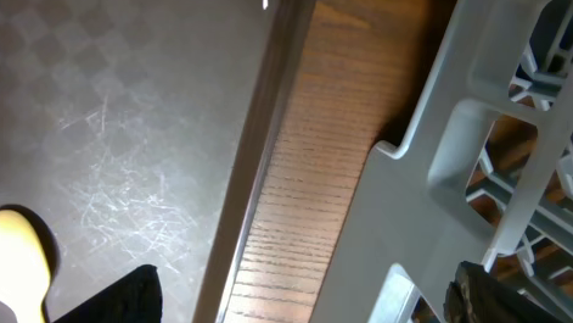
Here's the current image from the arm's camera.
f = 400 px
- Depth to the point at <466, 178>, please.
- Roughly 145mm
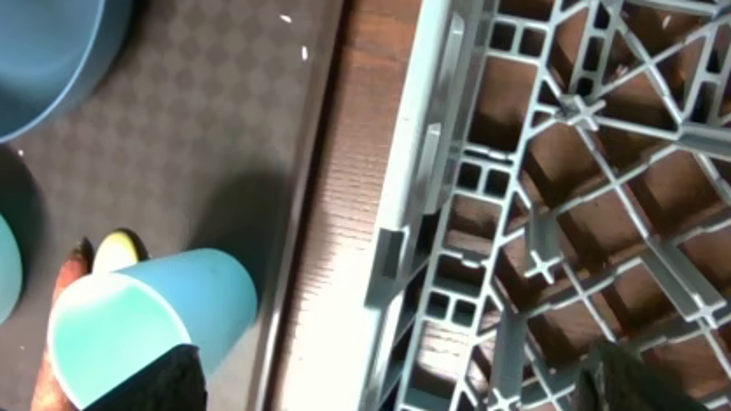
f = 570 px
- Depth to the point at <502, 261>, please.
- Roughly 285mm
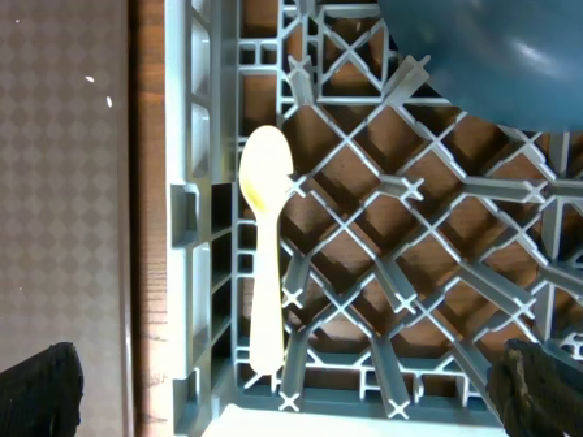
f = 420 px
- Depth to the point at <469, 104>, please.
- Roughly 211mm
